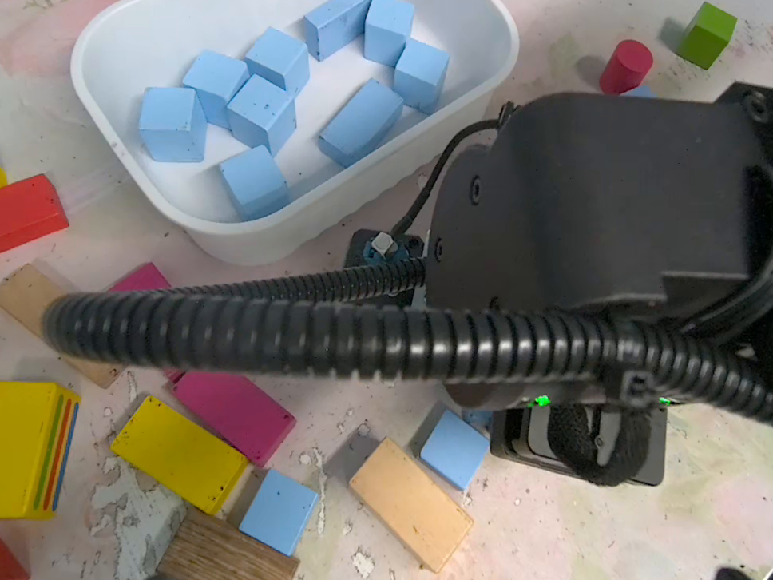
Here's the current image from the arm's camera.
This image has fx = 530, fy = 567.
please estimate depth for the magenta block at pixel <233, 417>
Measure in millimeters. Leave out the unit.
279
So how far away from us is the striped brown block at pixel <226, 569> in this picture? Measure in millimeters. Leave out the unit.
252
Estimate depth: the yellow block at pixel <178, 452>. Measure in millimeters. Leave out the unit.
268
